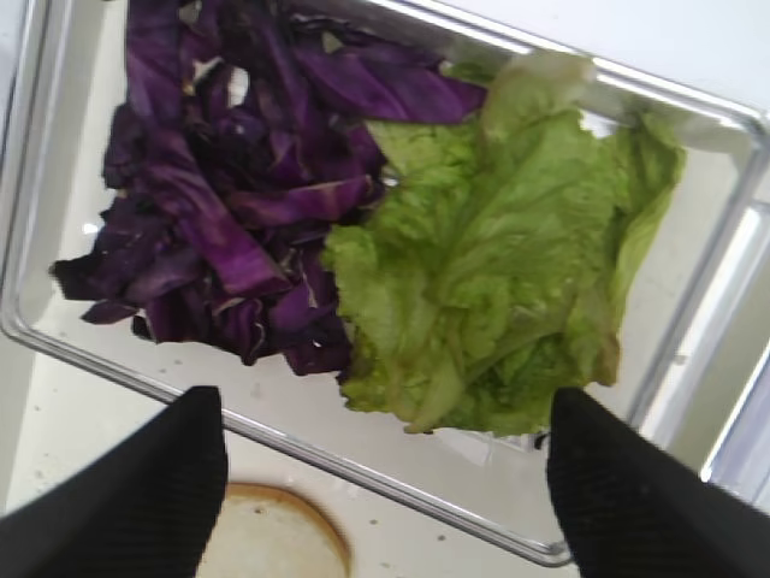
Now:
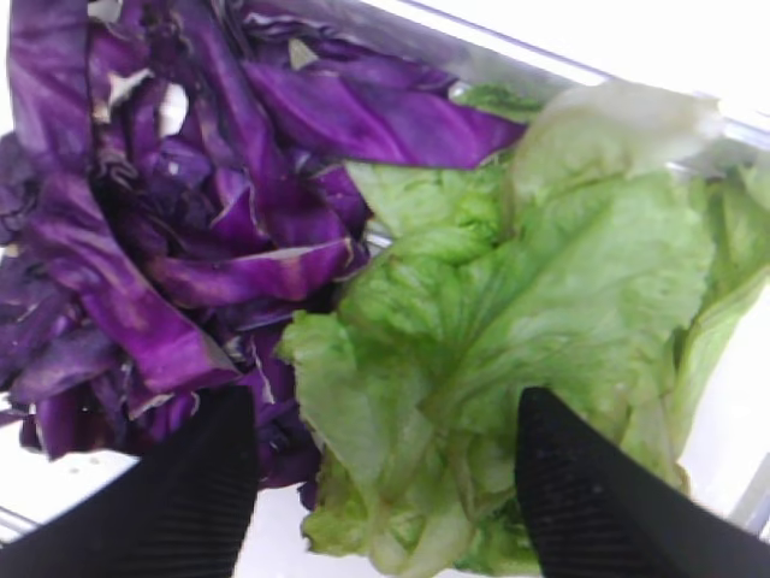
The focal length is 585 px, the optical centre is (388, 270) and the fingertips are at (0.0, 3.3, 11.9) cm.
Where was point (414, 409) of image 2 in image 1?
[419, 298]
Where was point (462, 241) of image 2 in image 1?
[451, 176]
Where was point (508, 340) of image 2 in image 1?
[481, 234]
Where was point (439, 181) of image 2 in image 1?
[433, 134]
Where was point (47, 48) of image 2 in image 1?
[152, 41]
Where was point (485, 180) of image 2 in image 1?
[466, 131]
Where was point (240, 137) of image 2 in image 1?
[290, 102]
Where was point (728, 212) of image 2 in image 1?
[643, 152]
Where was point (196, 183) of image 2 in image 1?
[256, 140]
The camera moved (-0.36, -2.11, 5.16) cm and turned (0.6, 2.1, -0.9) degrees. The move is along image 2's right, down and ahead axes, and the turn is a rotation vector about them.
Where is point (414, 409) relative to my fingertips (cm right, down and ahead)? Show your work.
In image 1: (419, 298)
Lens distortion: small
Corrected for the turn = (419, 298) rotated by (-0.6, -2.1, 0.9) degrees = (397, 304)
Disparity in y = 304 − 409 = -105 px
Pixels from centre = 304 − 270 = 34 px
Depth = (focal length × move down − pixels from centre × move ahead) ÷ disparity = (585 × (-2.11) − 34 × 5.16) ÷ (-105) = (-1234.35 − 175.44) ÷ (-105) = -1409.79 ÷ (-105) = 13.4 cm
Right of the camera = (x − centre x) × depth ÷ focal length = (414 − 388) × 13.4 ÷ 585 = 0.6 cm
Down from the camera = (y − centre y) × depth ÷ focal length = (409 − 270) × 13.4 ÷ 585 = 3.2 cm
From the fingertips = (right, down, depth) − fingertips = (0.6, 3.2, 13.4) − (0.0, 3.3, 11.9) = (0.6, -0.1, 1.5) cm
Would the fingertips close on that exact spot? maybe
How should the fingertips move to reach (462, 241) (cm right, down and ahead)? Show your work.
In image 1: (451, 176)
Lens distortion: small
Corrected for the turn = (451, 176) rotated by (-0.6, -2.1, 0.9) degrees = (431, 183)
Disparity in y = 183 − 241 = -58 px
Pixels from centre = 183 − 270 = -87 px
Depth = (focal length × move down − pixels from centre × move ahead) ÷ disparity = (585 × (-2.11) − (-87) × 5.16) ÷ (-58) = (-1234.35 − (-448.92)) ÷ (-58) = -785.43 ÷ (-58) = 13.5 cm
Right of the camera = (x − centre x) × depth ÷ focal length = (462 − 388) × 13.5 ÷ 585 = 1.7 cm
Down from the camera = (y − centre y) × depth ÷ focal length = (241 − 270) × 13.5 ÷ 585 = -0.7 cm
From the fingertips = (right, down, depth) − fingertips = (1.7, -0.7, 13.5) − (0.0, 3.3, 11.9) = (1.7, -4.0, 1.6) cm
Would the fingertips close on that exact spot? no
